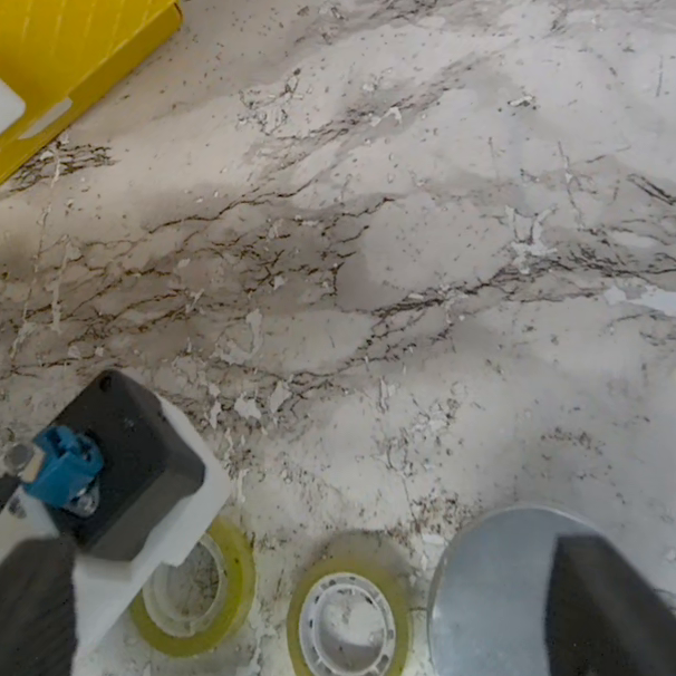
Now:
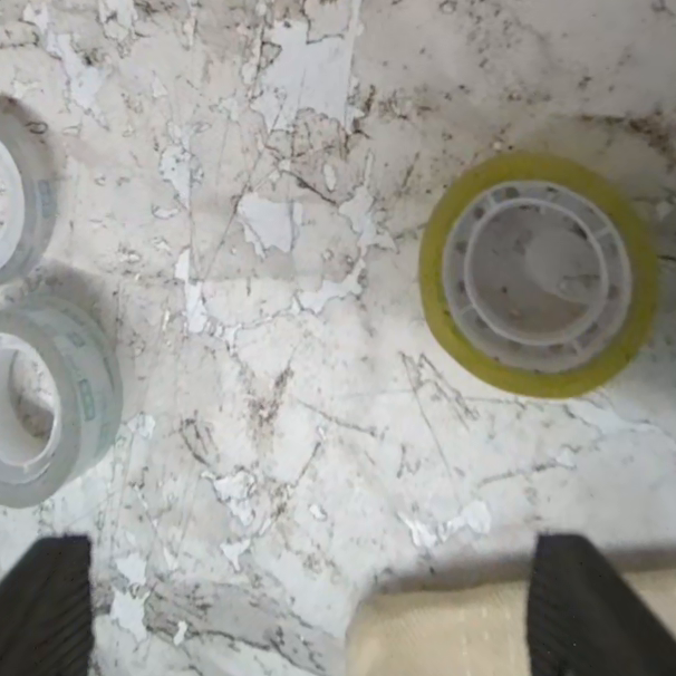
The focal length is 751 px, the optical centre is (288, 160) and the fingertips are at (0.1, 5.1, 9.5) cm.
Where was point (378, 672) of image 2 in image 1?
out of view
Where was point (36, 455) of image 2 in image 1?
out of view
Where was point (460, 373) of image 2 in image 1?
out of view
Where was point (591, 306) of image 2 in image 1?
[382, 647]
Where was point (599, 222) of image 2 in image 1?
[375, 593]
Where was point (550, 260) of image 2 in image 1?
[362, 624]
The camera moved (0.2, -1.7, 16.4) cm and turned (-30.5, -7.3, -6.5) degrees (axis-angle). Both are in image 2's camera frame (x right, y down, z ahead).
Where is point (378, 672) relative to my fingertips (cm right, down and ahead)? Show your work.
In image 1: out of view, so can't triangulate
Estimated depth ≈ 16.6 cm
Right of the camera ≈ 2.0 cm
Down from the camera ≈ 10.6 cm
From the fingertips = (right, down, depth) - fingertips = (2.0, 10.6, 16.6) - (0.1, 5.1, 9.5) = (1.9, 5.5, 7.1) cm
Would the fingertips close on that exact spot? no
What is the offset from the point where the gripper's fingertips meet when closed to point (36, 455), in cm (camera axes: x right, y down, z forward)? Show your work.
In image 1: out of view, so can't triangulate
Estimated depth ≈ 19.9 cm
Right of the camera ≈ -6.7 cm
Down from the camera ≈ 7.3 cm
From the fingertips = (right, down, depth) - fingertips = (-6.7, 7.3, 19.9) - (0.1, 5.1, 9.5) = (-6.8, 2.2, 10.4) cm
Would the fingertips close on that exact spot? no
